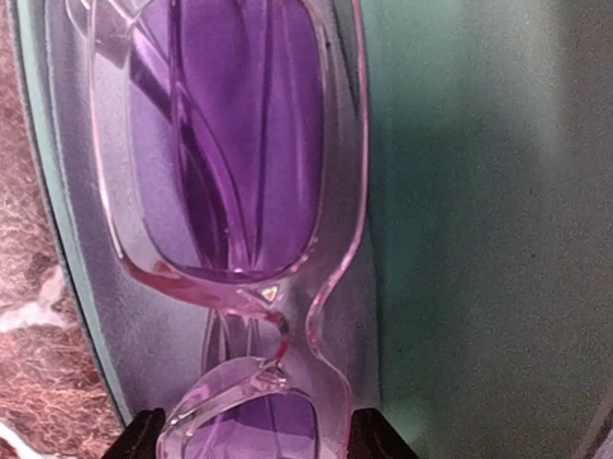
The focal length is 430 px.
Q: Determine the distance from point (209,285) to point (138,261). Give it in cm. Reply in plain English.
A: Close to 1.6 cm.
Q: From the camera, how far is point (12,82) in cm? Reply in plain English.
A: About 7.0 cm from the camera.
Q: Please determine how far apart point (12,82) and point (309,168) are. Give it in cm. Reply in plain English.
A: Looks like 6.4 cm.
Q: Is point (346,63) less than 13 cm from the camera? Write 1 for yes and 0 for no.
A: 1
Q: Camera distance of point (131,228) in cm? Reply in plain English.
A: About 8.2 cm.
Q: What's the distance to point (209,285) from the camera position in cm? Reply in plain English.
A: The camera is 8.7 cm from point (209,285).
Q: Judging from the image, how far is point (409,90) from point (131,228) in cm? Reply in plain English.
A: approx 6.3 cm
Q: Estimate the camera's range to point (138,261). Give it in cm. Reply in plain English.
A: Estimated at 8.5 cm.
